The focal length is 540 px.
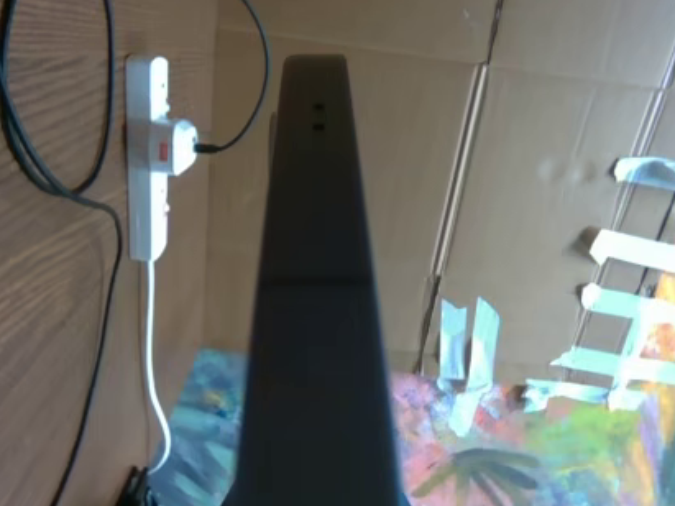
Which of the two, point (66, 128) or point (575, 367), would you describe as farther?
point (575, 367)

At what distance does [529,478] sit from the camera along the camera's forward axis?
4.133 ft

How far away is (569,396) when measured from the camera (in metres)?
1.166

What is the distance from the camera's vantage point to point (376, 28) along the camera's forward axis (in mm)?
874

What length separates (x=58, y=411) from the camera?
42.5 cm

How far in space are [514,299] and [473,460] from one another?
0.425 metres

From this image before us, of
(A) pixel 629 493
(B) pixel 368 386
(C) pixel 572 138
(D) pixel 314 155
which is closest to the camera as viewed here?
(B) pixel 368 386

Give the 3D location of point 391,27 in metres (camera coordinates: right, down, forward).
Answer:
(0.088, -0.366, 0.873)

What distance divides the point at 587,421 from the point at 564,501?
248 mm

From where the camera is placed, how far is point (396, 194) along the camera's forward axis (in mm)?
975

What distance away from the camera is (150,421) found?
714mm

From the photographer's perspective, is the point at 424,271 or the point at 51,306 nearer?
the point at 51,306

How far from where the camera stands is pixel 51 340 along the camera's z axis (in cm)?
39.9

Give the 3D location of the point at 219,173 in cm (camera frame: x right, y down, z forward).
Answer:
(-21.0, -14.1, 94.8)

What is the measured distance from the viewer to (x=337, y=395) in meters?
0.069

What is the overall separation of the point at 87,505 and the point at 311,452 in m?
0.558

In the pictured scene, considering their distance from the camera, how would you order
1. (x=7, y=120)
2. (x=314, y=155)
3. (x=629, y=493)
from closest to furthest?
(x=314, y=155)
(x=7, y=120)
(x=629, y=493)

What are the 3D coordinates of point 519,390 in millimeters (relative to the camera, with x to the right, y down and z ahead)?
(394, 297, 1155)

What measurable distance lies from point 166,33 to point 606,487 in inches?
53.06

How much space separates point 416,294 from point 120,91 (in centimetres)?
71.0

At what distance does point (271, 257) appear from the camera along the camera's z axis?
0.291 ft

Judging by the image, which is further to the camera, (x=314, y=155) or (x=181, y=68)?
(x=181, y=68)

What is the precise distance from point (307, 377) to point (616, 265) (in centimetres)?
111.4
